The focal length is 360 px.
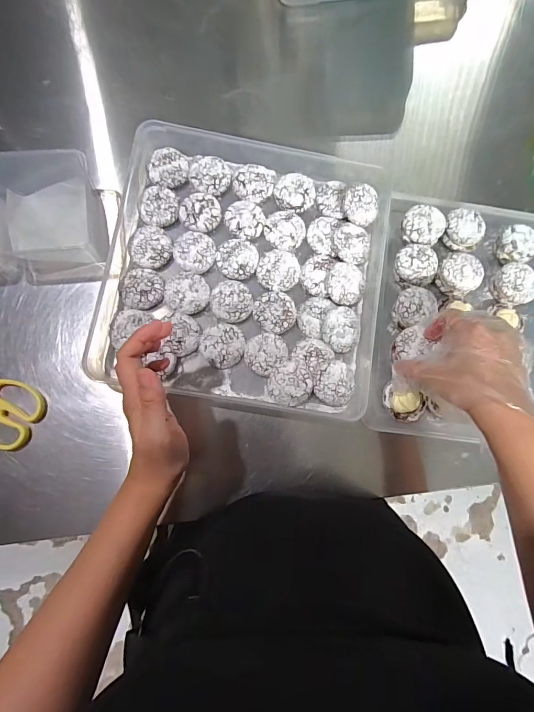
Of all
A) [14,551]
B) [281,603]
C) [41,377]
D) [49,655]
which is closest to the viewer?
[49,655]

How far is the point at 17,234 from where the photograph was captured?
0.40 meters

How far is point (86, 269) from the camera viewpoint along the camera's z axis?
1.374 ft

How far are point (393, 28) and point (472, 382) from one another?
1.826ft

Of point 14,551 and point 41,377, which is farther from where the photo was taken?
point 14,551

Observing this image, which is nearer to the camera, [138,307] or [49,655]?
[49,655]

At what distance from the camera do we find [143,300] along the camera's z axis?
0.41m

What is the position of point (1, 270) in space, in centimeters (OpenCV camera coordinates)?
(-29.7, -9.5, 40.7)

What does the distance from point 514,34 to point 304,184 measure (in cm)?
43.4

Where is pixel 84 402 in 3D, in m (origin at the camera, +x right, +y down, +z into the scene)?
(-0.202, 0.052, 0.403)

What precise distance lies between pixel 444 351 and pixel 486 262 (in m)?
0.20

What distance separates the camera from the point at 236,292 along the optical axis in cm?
41.4

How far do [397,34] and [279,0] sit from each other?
0.607ft

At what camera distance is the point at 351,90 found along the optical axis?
58.4 cm

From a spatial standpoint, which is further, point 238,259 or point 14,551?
point 14,551

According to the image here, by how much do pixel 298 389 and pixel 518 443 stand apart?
0.659 ft

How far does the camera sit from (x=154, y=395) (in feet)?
0.88

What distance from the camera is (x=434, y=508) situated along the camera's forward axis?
1188 mm

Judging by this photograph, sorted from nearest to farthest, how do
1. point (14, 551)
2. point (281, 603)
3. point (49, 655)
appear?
point (49, 655), point (281, 603), point (14, 551)

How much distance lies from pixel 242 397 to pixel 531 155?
0.53 metres

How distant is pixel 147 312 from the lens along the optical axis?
41.2 cm

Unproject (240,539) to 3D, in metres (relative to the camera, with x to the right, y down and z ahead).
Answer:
(-0.027, 0.185, 0.368)

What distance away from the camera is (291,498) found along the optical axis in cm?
40.0
